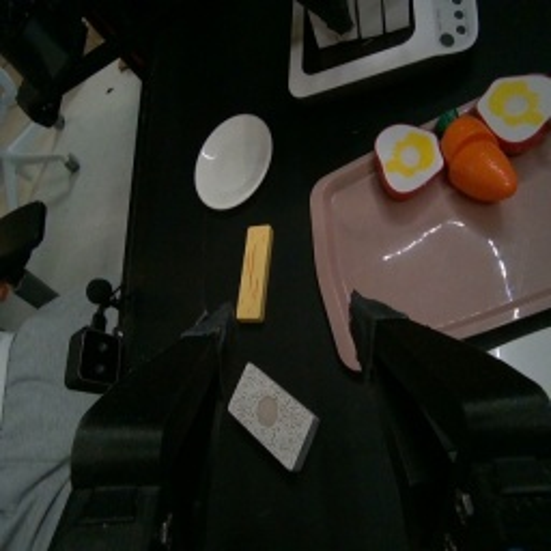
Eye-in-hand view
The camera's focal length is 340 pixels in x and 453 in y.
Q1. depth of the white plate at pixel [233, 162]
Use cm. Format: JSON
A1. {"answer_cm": 42}

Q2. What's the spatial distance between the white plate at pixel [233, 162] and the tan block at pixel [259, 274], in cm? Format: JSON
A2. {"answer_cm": 13}

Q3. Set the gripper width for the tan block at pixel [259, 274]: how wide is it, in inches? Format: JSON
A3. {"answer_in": 1}

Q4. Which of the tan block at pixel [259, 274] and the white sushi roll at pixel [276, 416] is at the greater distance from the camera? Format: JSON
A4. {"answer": "tan block"}

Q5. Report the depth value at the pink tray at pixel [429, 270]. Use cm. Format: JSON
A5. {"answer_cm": 29}

